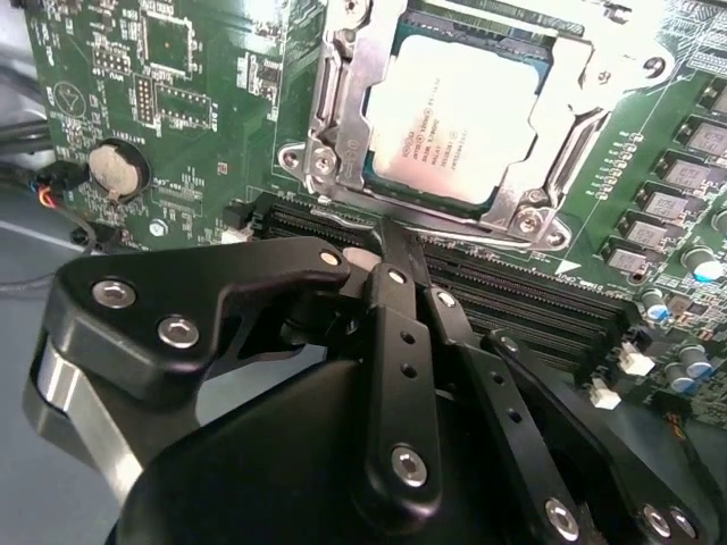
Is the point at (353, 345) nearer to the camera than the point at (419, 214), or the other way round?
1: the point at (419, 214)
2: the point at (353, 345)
2
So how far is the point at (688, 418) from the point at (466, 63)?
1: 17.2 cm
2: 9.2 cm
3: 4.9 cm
1
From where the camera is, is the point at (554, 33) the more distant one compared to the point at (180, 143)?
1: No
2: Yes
1
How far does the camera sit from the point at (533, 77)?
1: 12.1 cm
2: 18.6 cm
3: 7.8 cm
1
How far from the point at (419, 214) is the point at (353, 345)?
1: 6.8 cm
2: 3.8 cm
1
